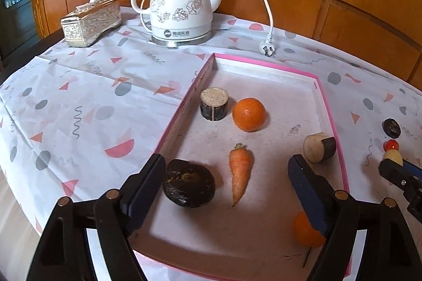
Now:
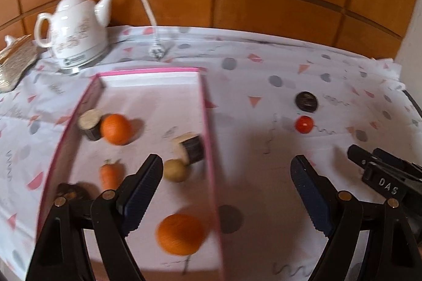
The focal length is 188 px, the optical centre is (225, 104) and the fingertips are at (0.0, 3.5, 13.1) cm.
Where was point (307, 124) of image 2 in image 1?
[394, 148]
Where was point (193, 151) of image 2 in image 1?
[329, 150]
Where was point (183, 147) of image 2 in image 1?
[322, 145]
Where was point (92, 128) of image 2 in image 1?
[218, 107]
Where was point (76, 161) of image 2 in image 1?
[187, 137]
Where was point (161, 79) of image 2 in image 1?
[277, 76]
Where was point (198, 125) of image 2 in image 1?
[318, 128]
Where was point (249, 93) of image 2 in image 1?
[350, 110]
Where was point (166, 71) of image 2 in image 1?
[287, 71]
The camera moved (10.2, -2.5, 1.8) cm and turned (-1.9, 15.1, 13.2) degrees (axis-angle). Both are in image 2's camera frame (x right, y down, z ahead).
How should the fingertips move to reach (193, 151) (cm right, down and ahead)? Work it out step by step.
Match in image 1: (329, 150)
Lens distortion: too large to triangulate
Depth by eye ~ 18.4 cm
Right of the camera ~ -3.3 cm
Down from the camera ~ 4.8 cm
Offset = (right, down, depth) - fingertips = (-3.3, 4.8, 18.4) - (0.0, 3.5, 13.1) = (-3.3, 1.3, 5.3) cm
If I closed now, would that point be between the fingertips? no
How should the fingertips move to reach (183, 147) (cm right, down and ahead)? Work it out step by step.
Match in image 1: (322, 145)
Lens distortion: too large to triangulate
Depth by eye ~ 18.2 cm
Right of the camera ~ -4.2 cm
Down from the camera ~ 4.4 cm
Offset = (right, down, depth) - fingertips = (-4.2, 4.4, 18.2) - (0.0, 3.5, 13.1) = (-4.2, 0.9, 5.1) cm
If I closed now, would that point be between the fingertips? no
